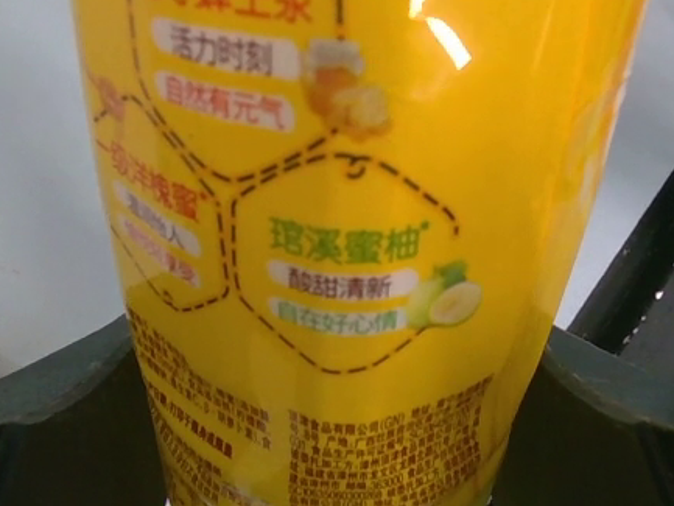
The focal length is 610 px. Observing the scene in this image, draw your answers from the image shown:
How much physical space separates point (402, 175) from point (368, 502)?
0.165 ft

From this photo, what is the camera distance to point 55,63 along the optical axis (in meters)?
0.283

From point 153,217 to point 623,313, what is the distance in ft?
1.093

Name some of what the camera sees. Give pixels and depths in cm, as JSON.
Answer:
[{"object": "yellow bottle", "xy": [351, 151], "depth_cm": 5.6}]

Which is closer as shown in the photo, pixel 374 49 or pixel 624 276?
pixel 374 49

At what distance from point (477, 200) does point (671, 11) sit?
355 mm

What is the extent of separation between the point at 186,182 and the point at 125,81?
0.47 inches

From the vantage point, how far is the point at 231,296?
0.224 feet

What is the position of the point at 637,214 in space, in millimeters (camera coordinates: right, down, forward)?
(172, -22, 344)

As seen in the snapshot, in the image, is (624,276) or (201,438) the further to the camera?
(624,276)

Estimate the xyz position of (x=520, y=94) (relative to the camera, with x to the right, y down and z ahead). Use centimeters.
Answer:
(1.8, -1.6, 5.9)

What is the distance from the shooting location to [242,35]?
0.172ft

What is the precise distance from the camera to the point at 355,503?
86mm

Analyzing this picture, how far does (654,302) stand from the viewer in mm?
344

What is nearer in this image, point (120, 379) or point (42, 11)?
point (120, 379)

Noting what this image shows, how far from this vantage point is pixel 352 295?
0.212 ft

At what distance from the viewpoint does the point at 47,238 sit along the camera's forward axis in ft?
0.947

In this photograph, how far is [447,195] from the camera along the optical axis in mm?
61
